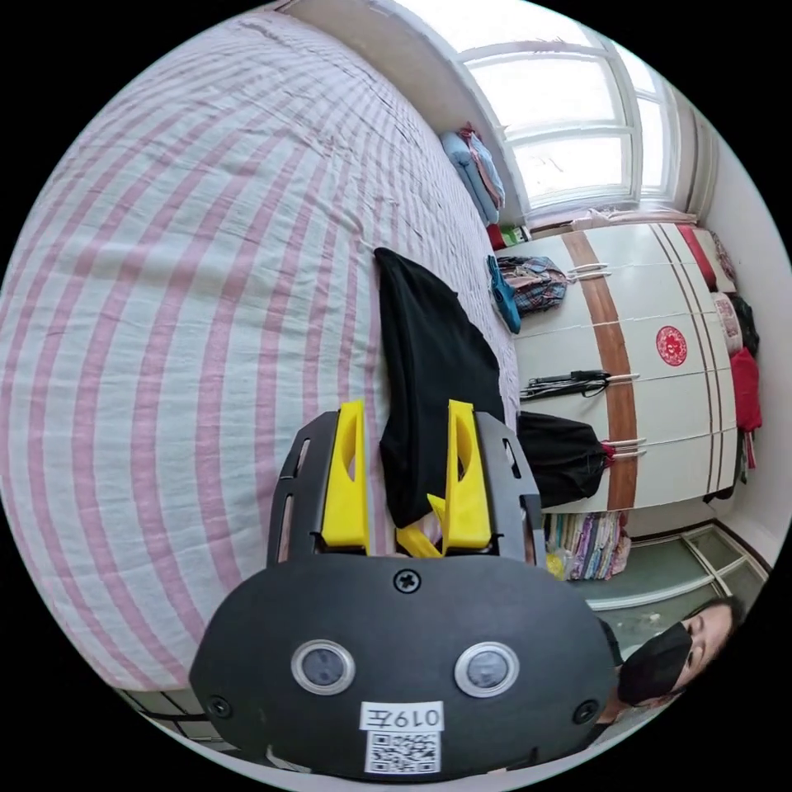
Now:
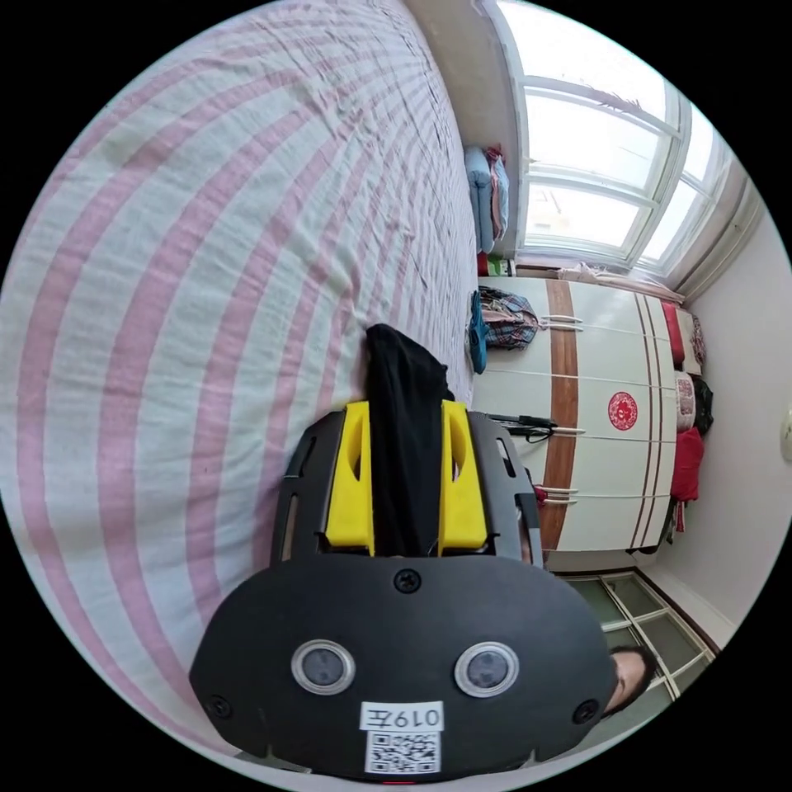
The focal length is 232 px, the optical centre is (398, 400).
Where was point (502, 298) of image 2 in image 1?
[524, 262]
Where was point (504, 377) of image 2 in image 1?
[546, 338]
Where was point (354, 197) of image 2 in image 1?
[346, 185]
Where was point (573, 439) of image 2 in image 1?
[630, 385]
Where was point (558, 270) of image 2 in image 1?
[571, 222]
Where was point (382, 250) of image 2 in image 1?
[375, 213]
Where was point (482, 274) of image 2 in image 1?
[498, 246]
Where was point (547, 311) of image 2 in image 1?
[571, 264]
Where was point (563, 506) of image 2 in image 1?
[634, 459]
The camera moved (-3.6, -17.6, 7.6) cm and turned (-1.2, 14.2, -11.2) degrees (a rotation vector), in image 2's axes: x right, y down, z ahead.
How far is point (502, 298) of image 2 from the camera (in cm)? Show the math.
In image 1: (524, 262)
Lens distortion: too large to triangulate
Depth by eye ≈ 215.0 cm
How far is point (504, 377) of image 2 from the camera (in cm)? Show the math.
In image 1: (546, 338)
Lens distortion: too large to triangulate
Depth by eye ≈ 224.3 cm
